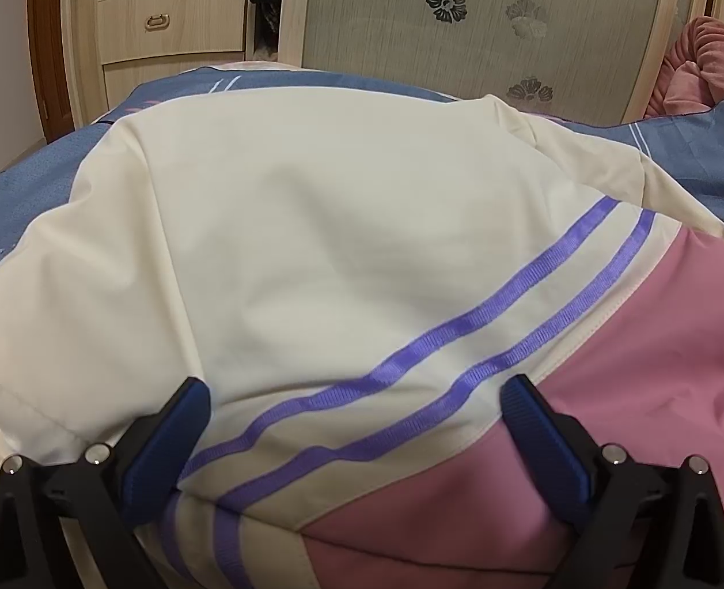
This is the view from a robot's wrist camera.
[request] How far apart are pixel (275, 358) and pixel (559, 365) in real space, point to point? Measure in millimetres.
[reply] 99 mm.
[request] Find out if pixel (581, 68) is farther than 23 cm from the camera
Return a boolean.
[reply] True
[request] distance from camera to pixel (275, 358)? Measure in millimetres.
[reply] 108 mm.
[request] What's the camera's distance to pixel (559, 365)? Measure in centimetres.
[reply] 11.3 cm.
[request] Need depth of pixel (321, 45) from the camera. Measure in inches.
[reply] 22.7 in.
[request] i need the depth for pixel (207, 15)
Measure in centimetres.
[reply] 55.4 cm.
